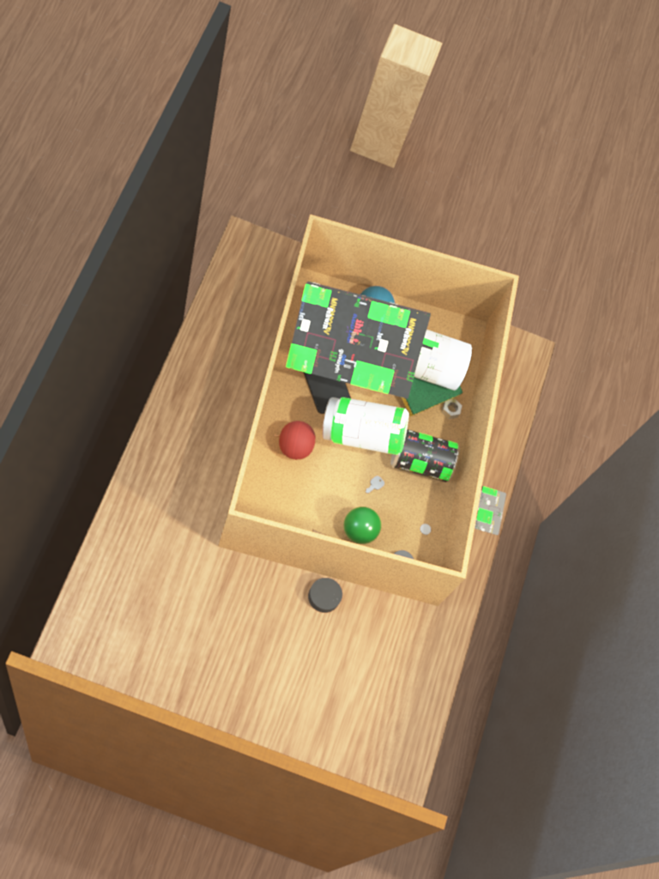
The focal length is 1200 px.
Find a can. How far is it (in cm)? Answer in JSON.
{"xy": [427, 456], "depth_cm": 215.0}
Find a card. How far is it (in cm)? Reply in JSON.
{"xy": [490, 510], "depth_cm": 221.1}
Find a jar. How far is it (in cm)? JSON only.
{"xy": [365, 425], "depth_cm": 208.1}
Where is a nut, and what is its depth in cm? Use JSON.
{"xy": [451, 414], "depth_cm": 225.3}
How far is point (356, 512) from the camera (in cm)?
209.5
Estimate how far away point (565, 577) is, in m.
2.701
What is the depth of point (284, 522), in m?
2.126
